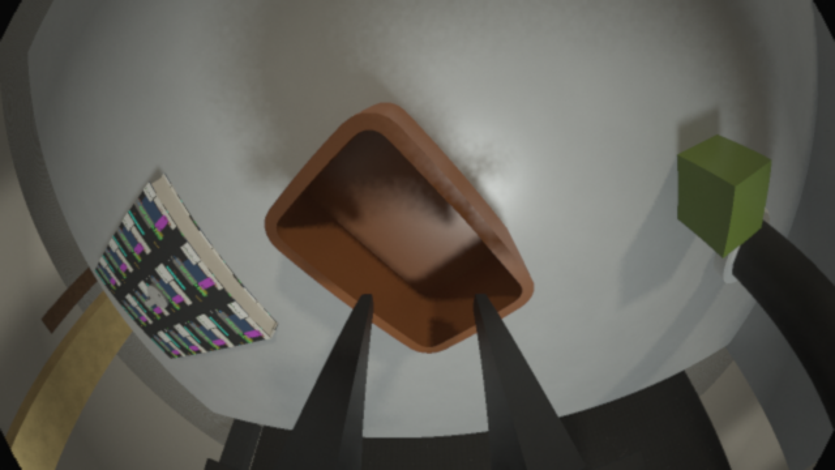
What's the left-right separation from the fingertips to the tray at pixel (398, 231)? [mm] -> Left: 13 millimetres
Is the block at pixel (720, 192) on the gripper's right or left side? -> Right
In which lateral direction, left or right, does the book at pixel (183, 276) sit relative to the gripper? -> Left
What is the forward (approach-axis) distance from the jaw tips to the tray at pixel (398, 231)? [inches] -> 2 inches
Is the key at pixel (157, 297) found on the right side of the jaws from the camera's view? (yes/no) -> No
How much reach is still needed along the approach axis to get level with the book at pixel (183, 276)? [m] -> 0.04 metres
